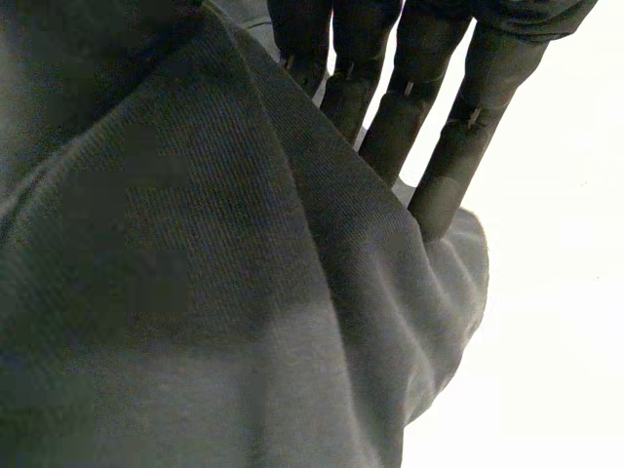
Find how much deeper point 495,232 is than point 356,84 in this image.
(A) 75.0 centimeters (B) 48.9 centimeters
B
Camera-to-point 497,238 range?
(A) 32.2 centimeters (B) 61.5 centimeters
B
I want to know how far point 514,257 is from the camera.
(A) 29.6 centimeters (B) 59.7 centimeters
B
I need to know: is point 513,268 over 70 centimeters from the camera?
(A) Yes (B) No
B
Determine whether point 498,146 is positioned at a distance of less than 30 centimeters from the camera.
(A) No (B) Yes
A
